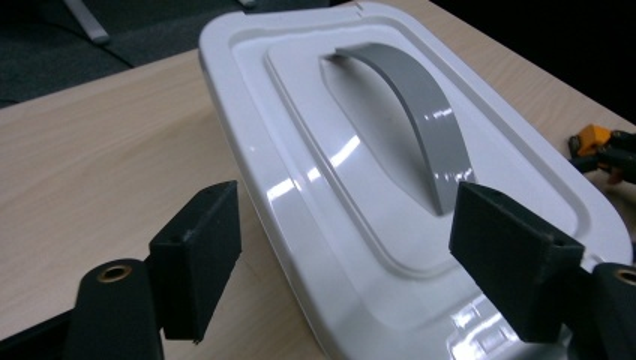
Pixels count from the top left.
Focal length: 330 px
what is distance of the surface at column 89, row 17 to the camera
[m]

1.48 metres

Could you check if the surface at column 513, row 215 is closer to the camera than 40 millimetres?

no

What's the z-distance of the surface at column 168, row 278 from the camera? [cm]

7 centimetres

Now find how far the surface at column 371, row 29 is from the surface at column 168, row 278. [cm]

25 centimetres

